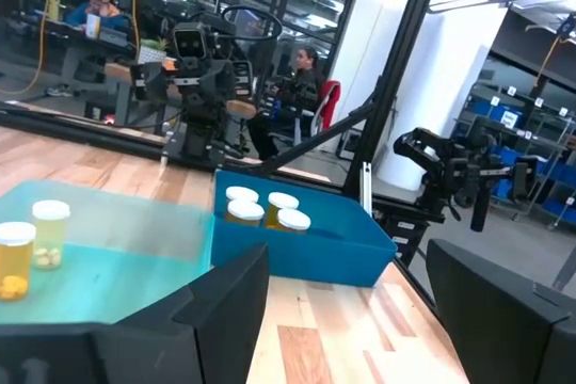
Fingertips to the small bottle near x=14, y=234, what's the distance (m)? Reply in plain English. From the fingertips, the distance to the small bottle near x=14, y=234 comes to 0.293 m.
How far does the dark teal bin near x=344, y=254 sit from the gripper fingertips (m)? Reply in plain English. The separation between the fingertips and the dark teal bin near x=344, y=254 measures 0.355 m.
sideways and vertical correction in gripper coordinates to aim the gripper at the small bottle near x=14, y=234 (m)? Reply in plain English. In gripper coordinates, pointing the fingers straight at the small bottle near x=14, y=234 calls for a shift of 0.247 m left and 0.065 m down.
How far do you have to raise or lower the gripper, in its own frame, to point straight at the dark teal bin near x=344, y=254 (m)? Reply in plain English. For the arm to point straight at the dark teal bin near x=344, y=254, its up/down shift in the gripper's own frame is 0.174 m down.
